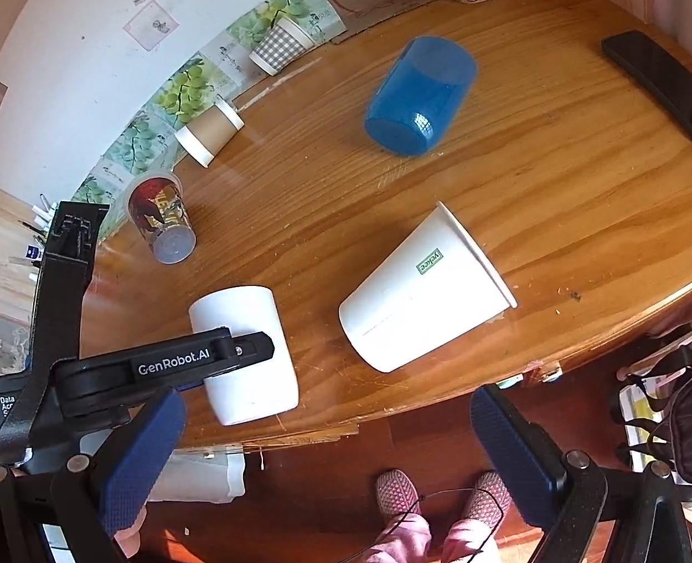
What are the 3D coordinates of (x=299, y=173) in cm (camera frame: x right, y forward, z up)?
(-4.7, 33.4, 11.0)

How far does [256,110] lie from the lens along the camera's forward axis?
1.435ft

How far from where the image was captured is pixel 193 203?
1.391 feet

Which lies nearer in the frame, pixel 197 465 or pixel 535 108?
pixel 535 108

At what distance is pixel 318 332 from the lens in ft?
0.844

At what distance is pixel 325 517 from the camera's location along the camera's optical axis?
2.949ft

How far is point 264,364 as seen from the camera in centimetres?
20.3

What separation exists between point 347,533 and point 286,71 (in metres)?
1.178

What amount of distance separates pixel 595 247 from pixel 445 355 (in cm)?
12.4

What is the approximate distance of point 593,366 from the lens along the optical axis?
27.85 inches

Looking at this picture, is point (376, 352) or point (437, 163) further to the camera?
point (437, 163)

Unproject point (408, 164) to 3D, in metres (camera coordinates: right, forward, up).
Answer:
(0.053, 0.271, 0.098)

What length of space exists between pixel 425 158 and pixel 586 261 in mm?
151

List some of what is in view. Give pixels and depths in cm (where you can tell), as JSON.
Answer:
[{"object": "printed plastic cup", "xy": [160, 220], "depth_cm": 34.2}, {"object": "brown cup", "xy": [211, 132], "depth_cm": 39.8}, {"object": "blue cup", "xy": [421, 97], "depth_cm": 22.4}, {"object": "white paper cup", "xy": [427, 292], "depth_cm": 16.3}, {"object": "checked cup", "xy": [283, 45], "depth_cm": 39.8}, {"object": "black phone", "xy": [666, 87]}]

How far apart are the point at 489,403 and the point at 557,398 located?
2.812 ft

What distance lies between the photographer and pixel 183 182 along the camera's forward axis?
1.533 ft

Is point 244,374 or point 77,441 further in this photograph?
point 244,374

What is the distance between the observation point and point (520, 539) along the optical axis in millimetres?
610
